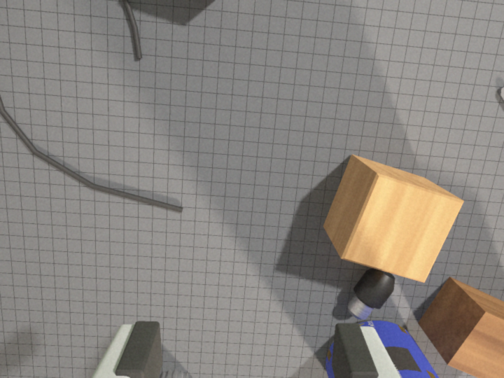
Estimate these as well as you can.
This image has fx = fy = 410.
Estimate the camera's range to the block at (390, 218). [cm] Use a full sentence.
The block at (390, 218) sits 21.5 centimetres from the camera.
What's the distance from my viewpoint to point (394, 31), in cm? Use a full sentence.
The distance between the camera and point (394, 31) comes out to 23.6 centimetres.
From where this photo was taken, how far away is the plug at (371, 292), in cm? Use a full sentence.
In this image, the depth of the plug at (371, 292) is roughly 26.2 centimetres.
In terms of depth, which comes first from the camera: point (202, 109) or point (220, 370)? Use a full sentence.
In the comparison between point (202, 109) and point (220, 370), the closer to the camera is point (202, 109).
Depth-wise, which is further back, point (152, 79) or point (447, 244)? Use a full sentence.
Of point (152, 79) and point (447, 244), the one with the larger depth is point (447, 244).
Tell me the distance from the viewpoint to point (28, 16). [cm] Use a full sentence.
Looking through the camera, point (28, 16) is about 22.7 centimetres away.
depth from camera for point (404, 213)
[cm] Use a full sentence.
By my estimate, point (404, 213) is 21.5 centimetres from the camera.
